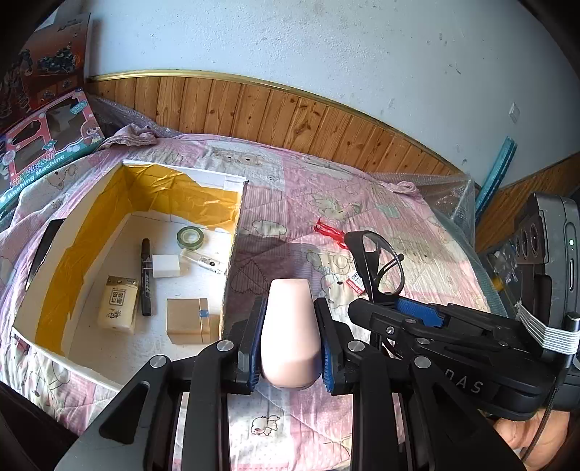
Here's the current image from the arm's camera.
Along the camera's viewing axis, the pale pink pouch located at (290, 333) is 0.08 metres out.
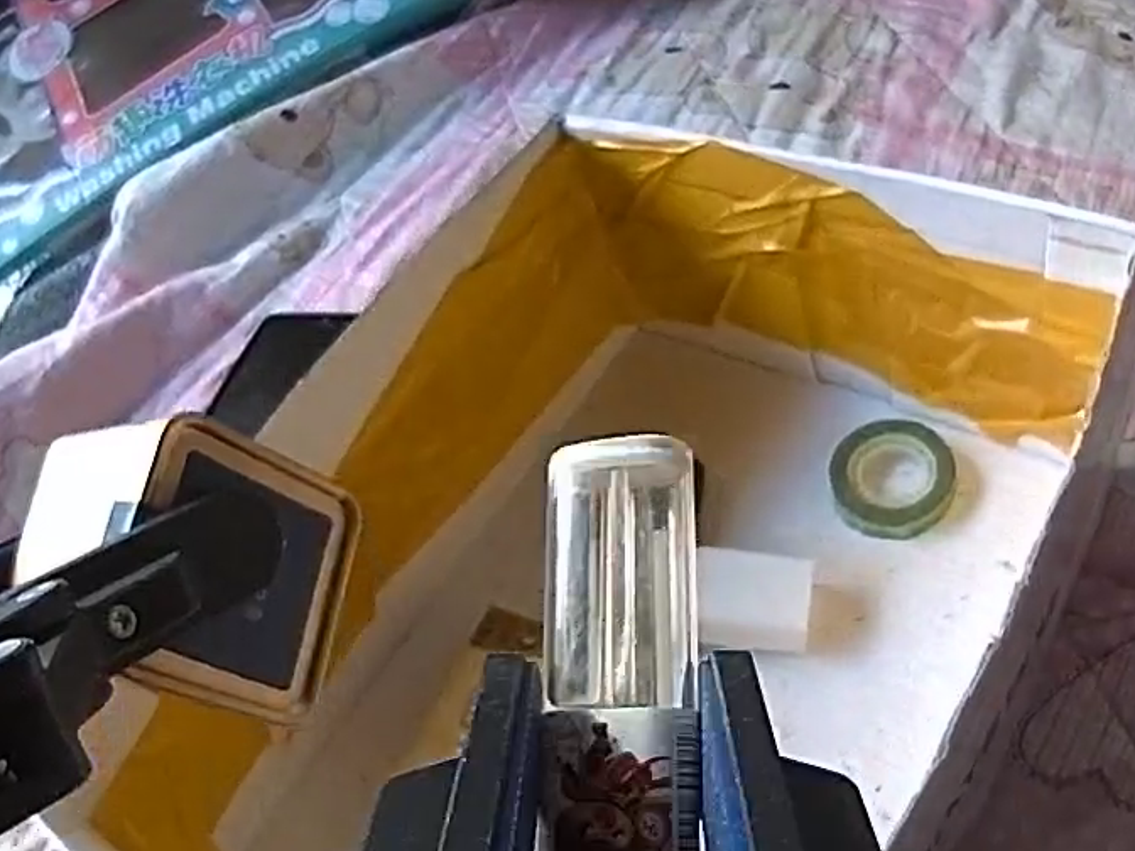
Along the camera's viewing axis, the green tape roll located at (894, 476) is 0.38 metres out.
